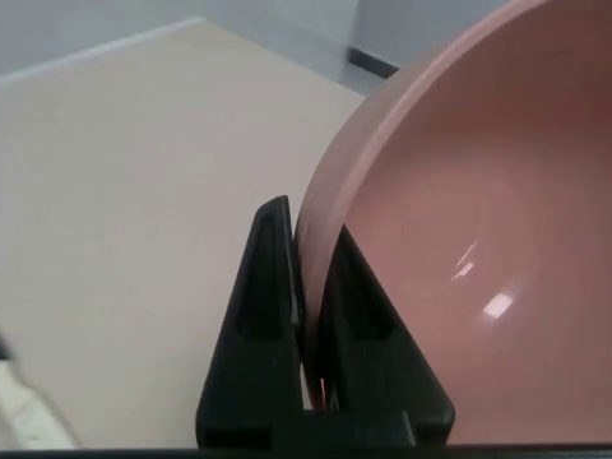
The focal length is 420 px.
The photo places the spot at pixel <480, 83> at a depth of 11.6 cm.
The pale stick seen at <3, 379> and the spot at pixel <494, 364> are 28.9 cm apart.
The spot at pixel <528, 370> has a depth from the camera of 15.2 cm.
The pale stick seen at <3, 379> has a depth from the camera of 25.5 cm.
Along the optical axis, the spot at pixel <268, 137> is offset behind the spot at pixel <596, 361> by 35.5 cm.
